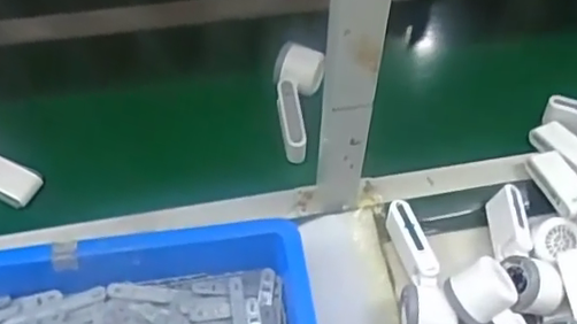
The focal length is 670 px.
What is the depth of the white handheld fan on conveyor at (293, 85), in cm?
87.0
